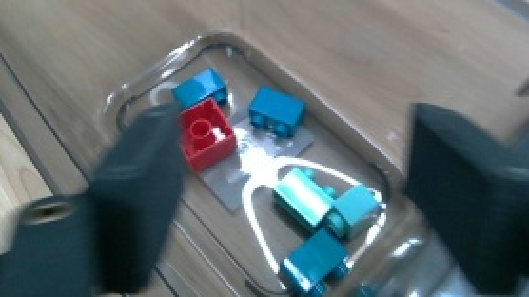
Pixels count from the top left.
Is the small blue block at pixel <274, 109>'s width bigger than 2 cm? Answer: Yes.
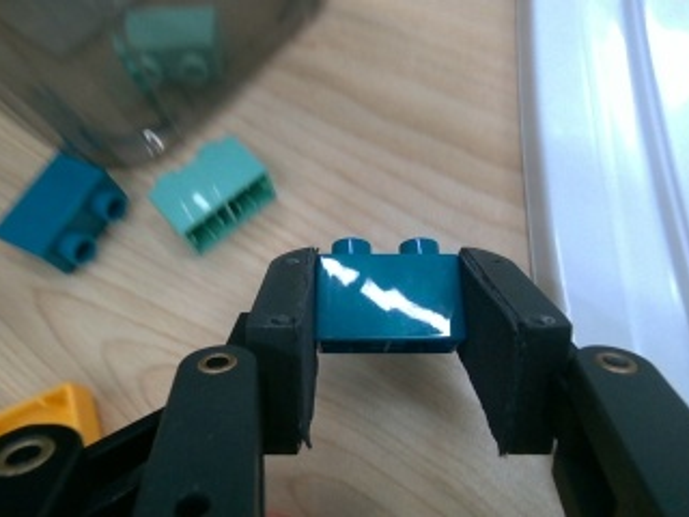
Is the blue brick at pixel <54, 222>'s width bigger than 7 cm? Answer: No.
